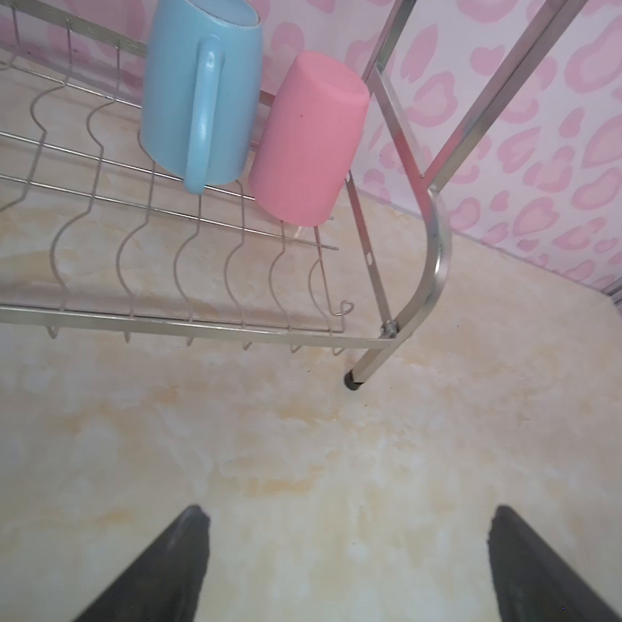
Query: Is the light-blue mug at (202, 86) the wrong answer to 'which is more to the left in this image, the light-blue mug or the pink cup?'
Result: No.
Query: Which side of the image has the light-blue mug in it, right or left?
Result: Left.
